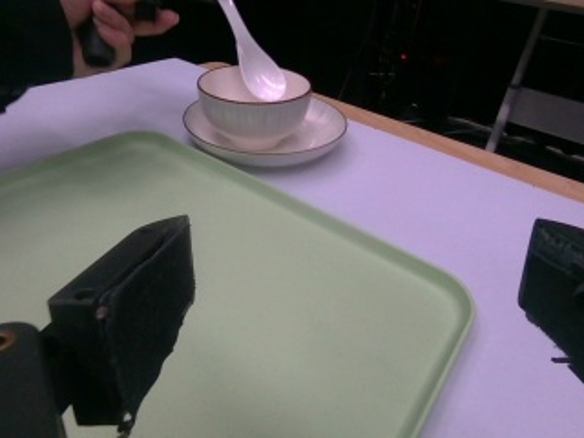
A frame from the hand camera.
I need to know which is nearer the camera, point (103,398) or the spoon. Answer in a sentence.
Point (103,398) is in front.
